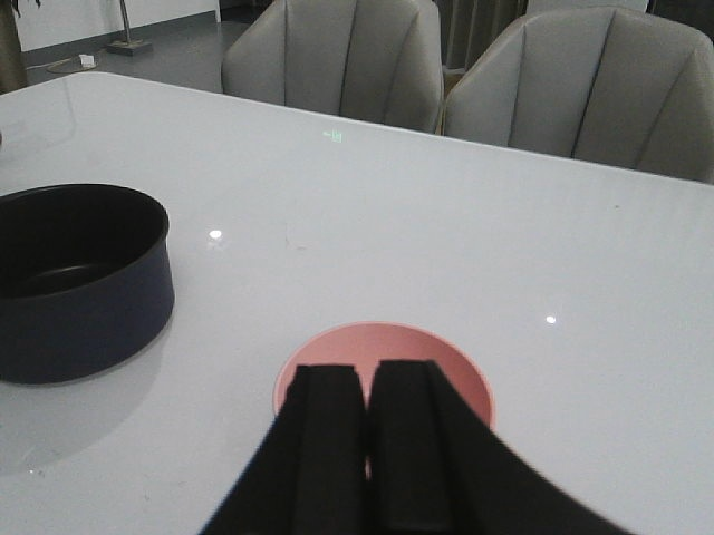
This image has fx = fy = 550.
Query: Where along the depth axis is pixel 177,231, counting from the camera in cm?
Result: 59.9 centimetres
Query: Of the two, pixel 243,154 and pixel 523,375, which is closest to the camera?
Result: pixel 523,375
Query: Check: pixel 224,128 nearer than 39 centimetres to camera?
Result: no
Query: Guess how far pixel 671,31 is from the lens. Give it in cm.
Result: 95.6 centimetres
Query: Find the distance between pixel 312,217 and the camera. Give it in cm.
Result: 63.8 centimetres
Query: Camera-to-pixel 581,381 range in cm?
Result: 43.3 centimetres
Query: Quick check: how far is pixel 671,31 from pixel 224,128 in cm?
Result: 77.9 centimetres
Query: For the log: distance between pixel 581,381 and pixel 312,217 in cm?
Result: 33.7 centimetres
